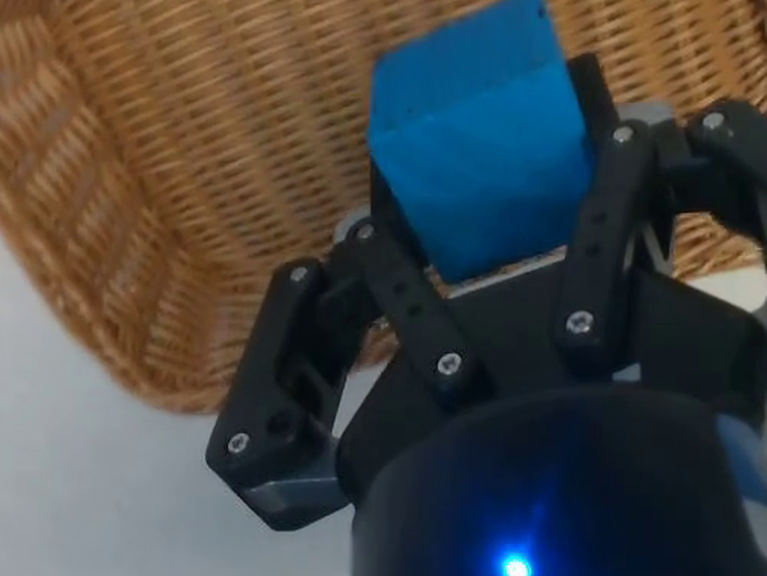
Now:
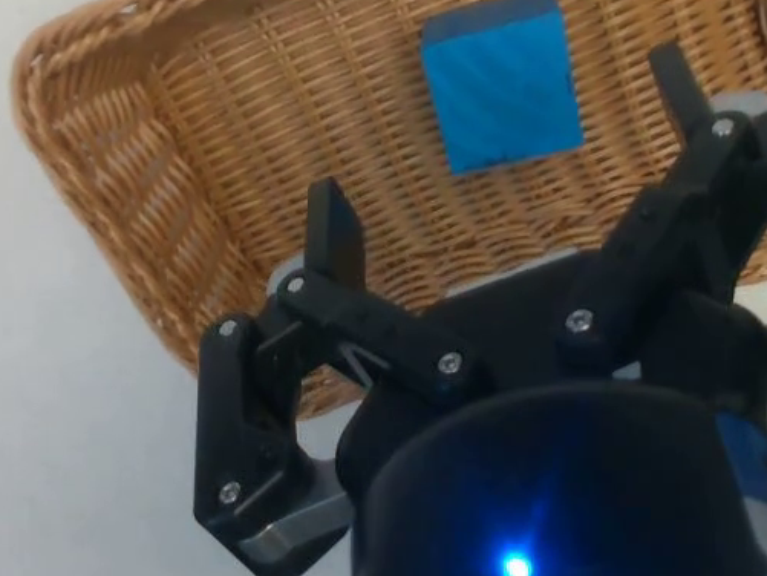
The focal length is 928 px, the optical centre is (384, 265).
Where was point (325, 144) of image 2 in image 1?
[259, 98]
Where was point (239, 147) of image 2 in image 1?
[159, 98]
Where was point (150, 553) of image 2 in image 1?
[52, 547]
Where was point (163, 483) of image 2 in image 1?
[66, 472]
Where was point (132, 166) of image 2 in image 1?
[28, 117]
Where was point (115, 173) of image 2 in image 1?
[7, 126]
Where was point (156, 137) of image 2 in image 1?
[59, 82]
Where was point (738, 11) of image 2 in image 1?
out of view
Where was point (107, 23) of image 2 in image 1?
out of view
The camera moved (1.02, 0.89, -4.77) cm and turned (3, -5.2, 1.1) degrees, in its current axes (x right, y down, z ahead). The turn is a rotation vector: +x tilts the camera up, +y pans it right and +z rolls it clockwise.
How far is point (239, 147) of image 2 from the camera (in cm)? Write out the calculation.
In image 1: (159, 98)
Lens distortion: small
Without the rotation = (159, 98) rotated by (-3, 5.2, -1.1) degrees = (245, 154)
Disparity in y = 154 - 147 = 7 px, too small to triangulate
Depth ≈ 40.5 cm
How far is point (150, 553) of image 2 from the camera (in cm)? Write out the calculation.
In image 1: (52, 547)
Lens distortion: small
Without the rotation = (52, 547) rotated by (-3, 5.2, -1.1) degrees = (145, 598)
Disparity in y = 598 - 553 = 45 px
Pixels from centre = 598 - 265 = 333 px
Depth = (focal length · move down - pixels from centre · move ahead) / disparity = (928 · 0.89 - 333 · (-4.77)) / 45 = (825.92 - (-1588.41)) / 45 = 2414.33 / 45 = 53.7 cm
